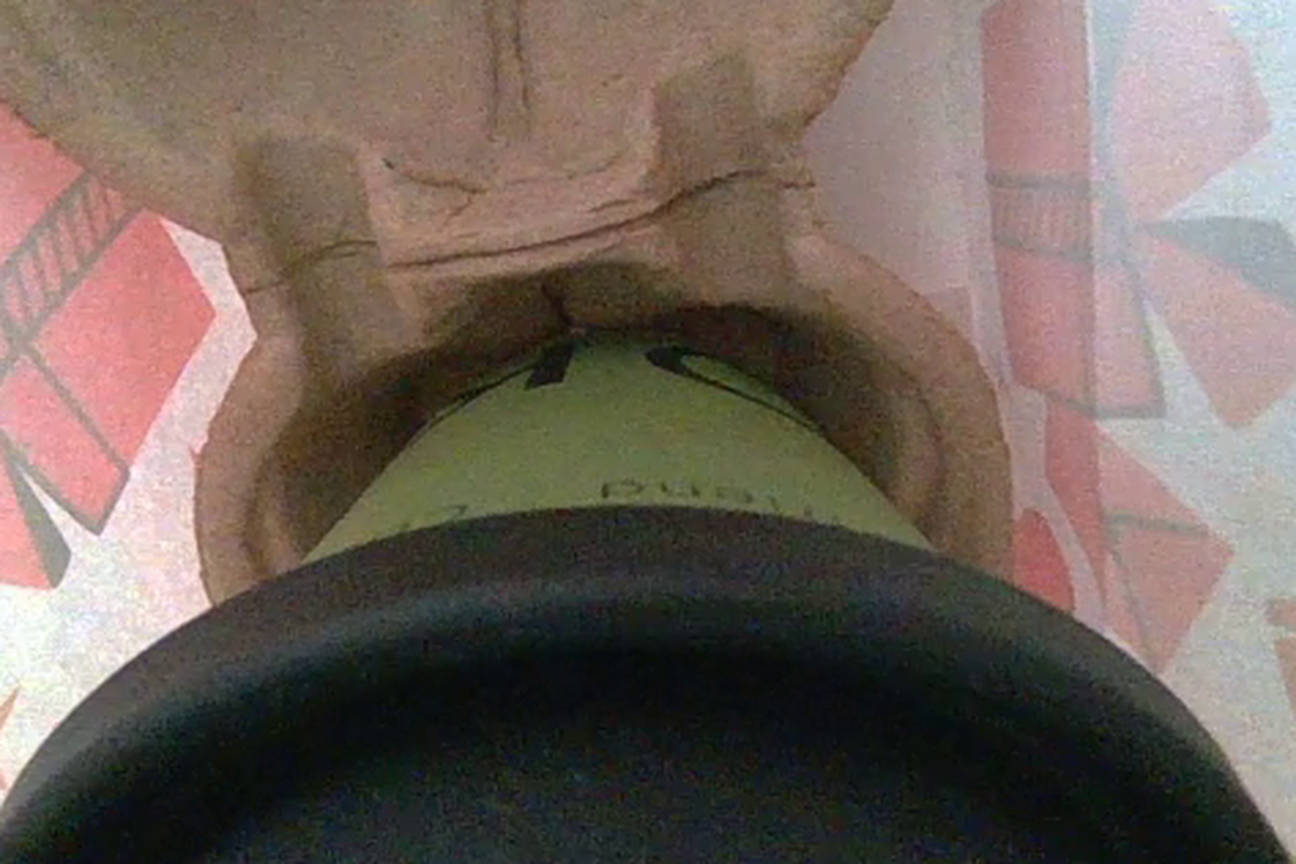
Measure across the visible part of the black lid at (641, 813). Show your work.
Real span ≈ 6.9 cm
Edge pixels: (1, 813), (1256, 813)
Span in pixels = 1256 − 1 = 1255 px
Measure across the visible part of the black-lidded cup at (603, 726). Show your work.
Real span ≈ 6.4 cm
Edge pixels: (60, 727), (1198, 725)
Span in pixels = √((1198 − 60)² + (727 − 725)²) = 1138 px
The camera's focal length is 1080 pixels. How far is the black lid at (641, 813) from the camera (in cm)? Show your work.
Depth = focal length × real span / span in pixels = 1080 × 6.9 / 1255 = 5.9 cm
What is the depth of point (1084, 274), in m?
0.163
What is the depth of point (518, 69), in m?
0.137
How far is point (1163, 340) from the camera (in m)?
0.166
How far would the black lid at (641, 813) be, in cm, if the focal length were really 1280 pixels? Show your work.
Depth = focal length × real span / span in pixels = 1280 × 6.9 / 1255 = 7.0 cm
